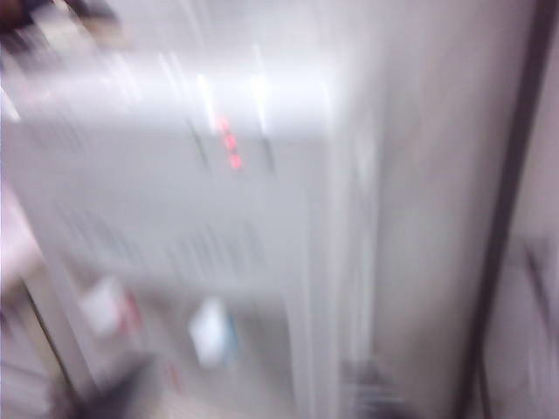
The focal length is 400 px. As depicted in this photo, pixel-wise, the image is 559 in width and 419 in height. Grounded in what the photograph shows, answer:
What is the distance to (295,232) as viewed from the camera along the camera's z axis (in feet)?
0.90

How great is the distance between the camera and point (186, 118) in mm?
270

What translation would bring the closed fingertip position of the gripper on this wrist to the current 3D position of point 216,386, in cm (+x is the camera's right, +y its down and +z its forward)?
(-6.9, 16.6, 36.0)

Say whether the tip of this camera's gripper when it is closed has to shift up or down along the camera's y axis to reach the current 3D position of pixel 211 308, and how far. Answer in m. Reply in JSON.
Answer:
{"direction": "down", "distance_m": 0.047}

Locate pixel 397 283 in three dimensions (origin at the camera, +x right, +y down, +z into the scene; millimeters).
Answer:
(176, 116, 616)

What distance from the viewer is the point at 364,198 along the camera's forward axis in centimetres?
40.6

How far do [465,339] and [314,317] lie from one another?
430mm

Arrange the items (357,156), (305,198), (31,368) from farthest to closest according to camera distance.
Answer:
(31,368)
(357,156)
(305,198)

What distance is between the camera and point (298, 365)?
33.8 centimetres

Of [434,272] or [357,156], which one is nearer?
[357,156]

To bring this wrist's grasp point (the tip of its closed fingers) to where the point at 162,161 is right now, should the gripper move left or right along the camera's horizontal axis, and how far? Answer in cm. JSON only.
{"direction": "left", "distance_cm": 7.7}

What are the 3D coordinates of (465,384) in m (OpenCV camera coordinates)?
(0.295, 0.287, 0.649)

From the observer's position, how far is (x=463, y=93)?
1.567 ft

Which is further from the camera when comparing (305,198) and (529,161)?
(529,161)

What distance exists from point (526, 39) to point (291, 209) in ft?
1.20

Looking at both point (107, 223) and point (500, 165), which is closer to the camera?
point (107, 223)

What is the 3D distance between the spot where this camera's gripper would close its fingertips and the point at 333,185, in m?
0.17

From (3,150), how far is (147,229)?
0.14 meters

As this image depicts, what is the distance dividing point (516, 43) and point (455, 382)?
528mm

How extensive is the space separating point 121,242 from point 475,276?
1.578ft

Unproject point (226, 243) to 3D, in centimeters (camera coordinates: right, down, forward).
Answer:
(-4.3, 2.6, 29.6)

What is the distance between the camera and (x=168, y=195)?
293 mm

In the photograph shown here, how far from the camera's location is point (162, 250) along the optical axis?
32.1 cm

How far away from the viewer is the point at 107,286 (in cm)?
37.0

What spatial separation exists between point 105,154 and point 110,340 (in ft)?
0.77

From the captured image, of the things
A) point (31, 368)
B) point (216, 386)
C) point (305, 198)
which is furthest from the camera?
point (31, 368)

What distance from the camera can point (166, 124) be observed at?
26.8 cm
